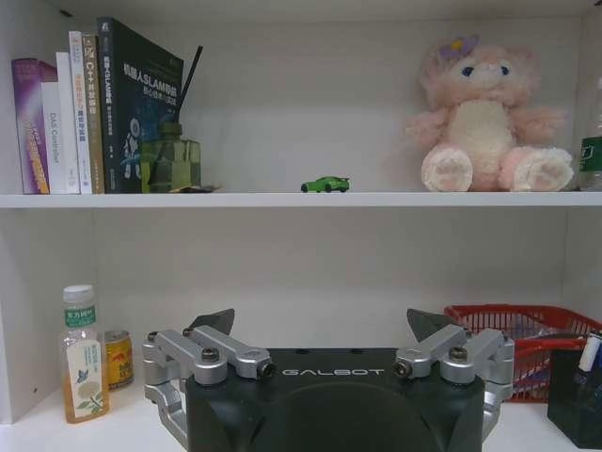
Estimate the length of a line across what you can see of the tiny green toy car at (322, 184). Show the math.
True size ≈ 7.6 cm
Edges: (302, 184), (349, 184)
Apparent size = 349 - 302 = 47 px
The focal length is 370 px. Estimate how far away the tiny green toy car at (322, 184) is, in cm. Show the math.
Depth = focal length · true size / apparent size = 370 · 7.6 / 47 = 59.8 cm
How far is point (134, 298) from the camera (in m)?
0.775
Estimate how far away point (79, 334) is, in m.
0.554
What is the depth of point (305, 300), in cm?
76.3
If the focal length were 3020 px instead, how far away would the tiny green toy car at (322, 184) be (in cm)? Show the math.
Depth = focal length · true size / apparent size = 3020 · 7.6 / 47 = 488.3 cm
